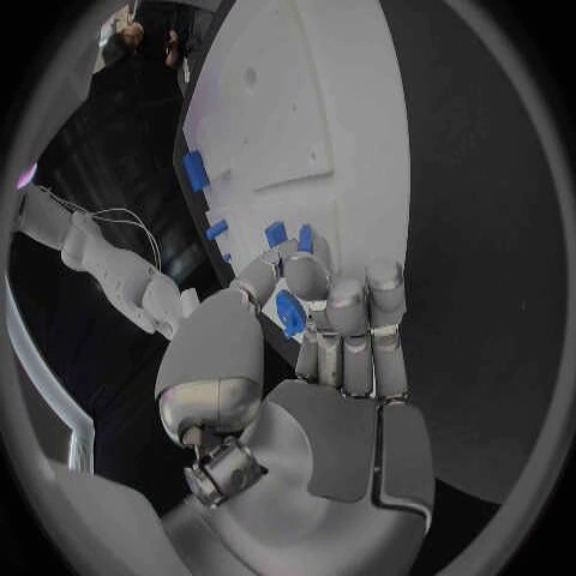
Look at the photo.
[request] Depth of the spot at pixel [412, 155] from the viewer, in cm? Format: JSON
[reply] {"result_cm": 6.4}
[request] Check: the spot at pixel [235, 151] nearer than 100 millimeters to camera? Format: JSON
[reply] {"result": false}
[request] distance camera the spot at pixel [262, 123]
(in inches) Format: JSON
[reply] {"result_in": 4.4}
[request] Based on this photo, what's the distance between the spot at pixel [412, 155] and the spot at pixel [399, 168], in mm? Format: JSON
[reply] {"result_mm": 10}
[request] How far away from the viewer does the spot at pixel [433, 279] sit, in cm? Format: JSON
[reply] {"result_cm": 8.5}
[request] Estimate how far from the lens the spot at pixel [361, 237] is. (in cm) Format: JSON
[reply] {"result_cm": 11.2}
